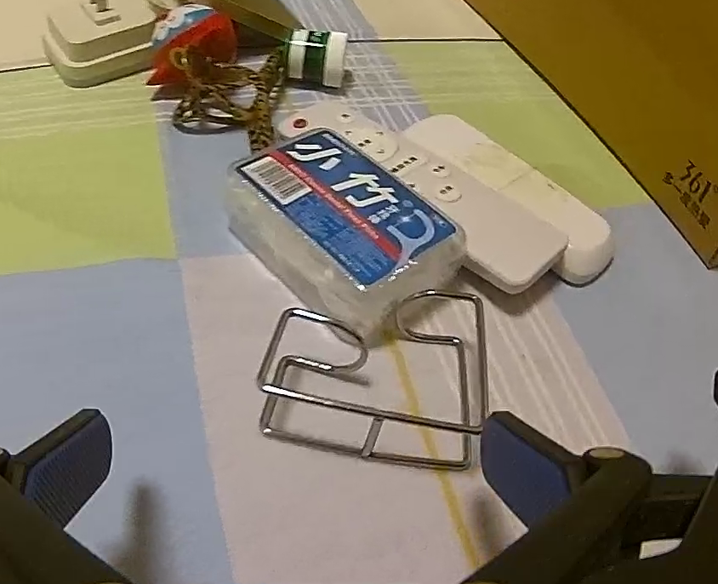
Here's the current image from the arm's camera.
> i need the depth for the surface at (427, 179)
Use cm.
The surface at (427, 179) sits about 27.0 cm away.
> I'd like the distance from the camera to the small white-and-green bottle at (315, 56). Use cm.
The small white-and-green bottle at (315, 56) sits about 32.1 cm away.
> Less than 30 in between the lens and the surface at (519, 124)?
Yes
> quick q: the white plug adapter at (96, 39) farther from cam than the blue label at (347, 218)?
Yes
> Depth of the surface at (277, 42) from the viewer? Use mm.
Roughly 363 mm.
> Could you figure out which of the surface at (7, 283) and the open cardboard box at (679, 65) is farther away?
That would be the open cardboard box at (679, 65).
